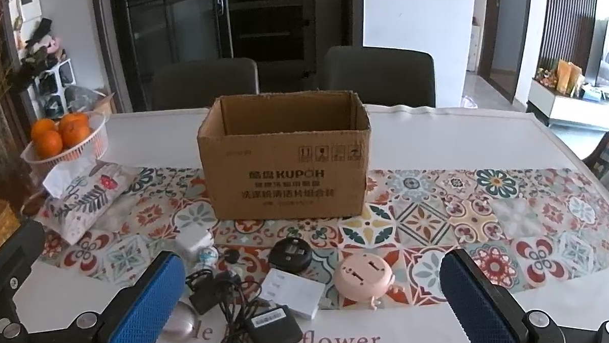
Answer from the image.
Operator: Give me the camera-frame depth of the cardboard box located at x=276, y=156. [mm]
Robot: 405 mm.
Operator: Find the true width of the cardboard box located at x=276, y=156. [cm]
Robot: Somewhere near 22.4 cm.
